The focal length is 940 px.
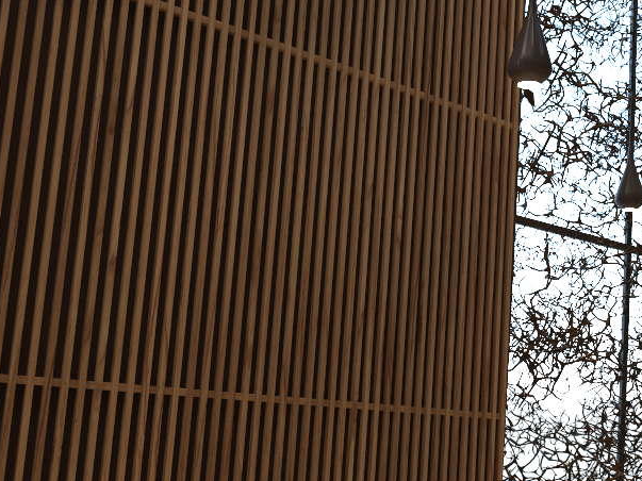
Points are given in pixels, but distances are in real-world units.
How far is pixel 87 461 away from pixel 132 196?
1.27 m

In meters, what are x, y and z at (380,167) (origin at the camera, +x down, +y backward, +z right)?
(-0.43, -5.55, 0.35)

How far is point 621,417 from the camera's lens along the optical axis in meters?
7.24

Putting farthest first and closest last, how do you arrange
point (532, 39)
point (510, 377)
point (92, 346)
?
point (510, 377) > point (92, 346) > point (532, 39)

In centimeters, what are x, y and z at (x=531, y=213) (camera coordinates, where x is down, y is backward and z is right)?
(-20, -696, 157)

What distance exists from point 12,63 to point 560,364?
13.0 feet

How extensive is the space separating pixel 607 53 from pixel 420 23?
2530 mm

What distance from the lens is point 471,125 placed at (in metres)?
6.03

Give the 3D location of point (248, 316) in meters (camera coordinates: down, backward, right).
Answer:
(0.40, -4.95, -0.38)

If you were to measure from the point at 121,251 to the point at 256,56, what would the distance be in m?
1.34

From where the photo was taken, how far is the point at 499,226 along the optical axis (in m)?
6.10

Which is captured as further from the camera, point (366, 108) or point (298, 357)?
point (366, 108)

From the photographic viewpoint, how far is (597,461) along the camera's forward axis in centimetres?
650

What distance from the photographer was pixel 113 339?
4.56 metres

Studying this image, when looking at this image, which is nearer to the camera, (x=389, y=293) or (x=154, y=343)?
(x=154, y=343)

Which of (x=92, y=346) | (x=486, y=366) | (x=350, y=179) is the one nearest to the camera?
(x=92, y=346)

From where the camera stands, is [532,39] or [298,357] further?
[298,357]

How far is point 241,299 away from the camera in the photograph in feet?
16.1

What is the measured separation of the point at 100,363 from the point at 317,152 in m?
1.69

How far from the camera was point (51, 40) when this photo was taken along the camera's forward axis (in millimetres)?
4498

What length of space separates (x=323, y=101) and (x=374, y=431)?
190cm

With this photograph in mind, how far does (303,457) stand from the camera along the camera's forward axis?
504 centimetres

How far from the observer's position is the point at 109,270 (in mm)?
4526
